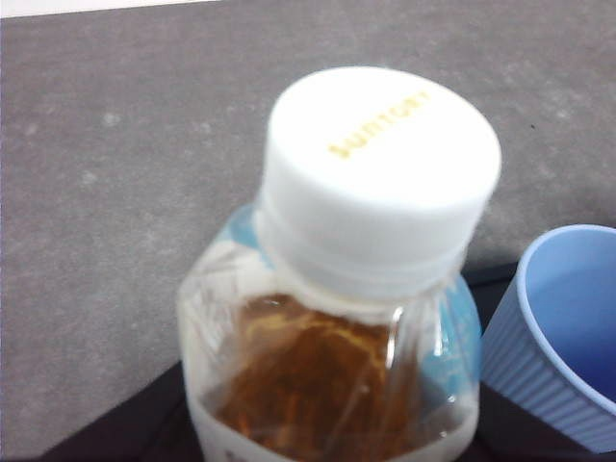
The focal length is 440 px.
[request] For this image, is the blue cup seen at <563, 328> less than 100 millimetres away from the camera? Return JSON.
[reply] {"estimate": false}
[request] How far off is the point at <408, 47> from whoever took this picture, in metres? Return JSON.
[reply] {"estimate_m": 0.479}
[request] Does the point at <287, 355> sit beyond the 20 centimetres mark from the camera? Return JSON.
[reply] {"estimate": false}
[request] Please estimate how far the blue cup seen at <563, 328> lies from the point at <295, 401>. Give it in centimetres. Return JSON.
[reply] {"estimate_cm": 17.5}
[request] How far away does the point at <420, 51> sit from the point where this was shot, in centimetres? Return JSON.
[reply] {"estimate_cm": 47.6}
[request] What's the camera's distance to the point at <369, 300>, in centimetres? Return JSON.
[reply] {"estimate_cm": 27.6}
